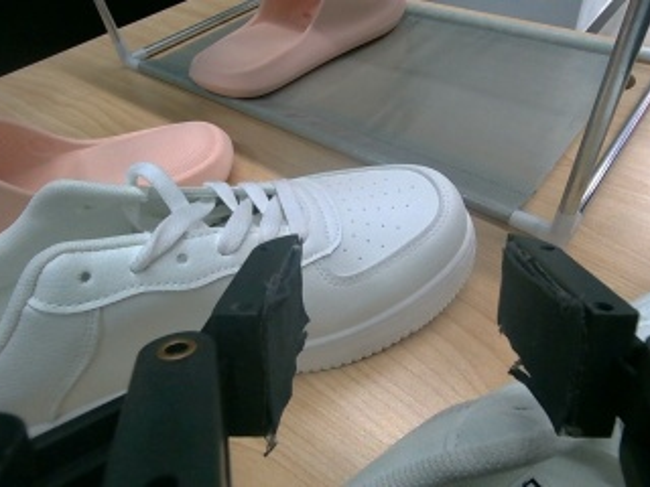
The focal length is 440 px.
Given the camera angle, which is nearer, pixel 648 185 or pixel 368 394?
pixel 368 394

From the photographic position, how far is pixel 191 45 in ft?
1.695

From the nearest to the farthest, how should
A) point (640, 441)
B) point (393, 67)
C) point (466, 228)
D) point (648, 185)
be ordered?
point (640, 441), point (466, 228), point (648, 185), point (393, 67)

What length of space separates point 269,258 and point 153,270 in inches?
3.35

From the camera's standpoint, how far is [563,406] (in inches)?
2.83

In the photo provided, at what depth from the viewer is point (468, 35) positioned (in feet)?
1.451

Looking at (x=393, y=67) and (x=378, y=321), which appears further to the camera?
(x=393, y=67)

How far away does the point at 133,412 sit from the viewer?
0.190 feet

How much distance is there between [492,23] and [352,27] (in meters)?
0.152

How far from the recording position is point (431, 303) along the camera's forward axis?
218mm

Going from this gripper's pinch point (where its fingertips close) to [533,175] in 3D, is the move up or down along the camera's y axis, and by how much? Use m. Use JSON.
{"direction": "up", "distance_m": 0.053}

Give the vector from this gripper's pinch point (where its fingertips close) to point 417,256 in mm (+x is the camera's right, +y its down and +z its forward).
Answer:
(24, 0, 91)

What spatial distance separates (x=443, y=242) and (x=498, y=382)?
0.238ft

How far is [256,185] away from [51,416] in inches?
4.84

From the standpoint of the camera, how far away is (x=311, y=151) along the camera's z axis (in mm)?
351

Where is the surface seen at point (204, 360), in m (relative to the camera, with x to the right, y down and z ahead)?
(-0.018, 0.017, 0.067)

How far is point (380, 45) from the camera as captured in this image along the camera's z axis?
1.489 ft

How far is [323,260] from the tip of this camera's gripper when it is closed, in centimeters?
8.2

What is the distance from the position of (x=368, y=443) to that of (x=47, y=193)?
0.552ft

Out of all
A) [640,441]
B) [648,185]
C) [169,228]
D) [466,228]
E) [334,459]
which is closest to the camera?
[640,441]

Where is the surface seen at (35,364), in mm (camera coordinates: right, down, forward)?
(-97, 41, 158)

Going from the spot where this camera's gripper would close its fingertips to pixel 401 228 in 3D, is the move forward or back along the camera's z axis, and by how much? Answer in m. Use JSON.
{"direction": "forward", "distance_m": 0.093}

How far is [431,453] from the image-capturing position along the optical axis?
9.8cm

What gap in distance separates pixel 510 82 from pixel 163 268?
34.1 cm

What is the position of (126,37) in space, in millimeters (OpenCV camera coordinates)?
(-241, -253, 561)

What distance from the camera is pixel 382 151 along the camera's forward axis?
0.334 m

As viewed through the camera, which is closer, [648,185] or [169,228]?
[169,228]
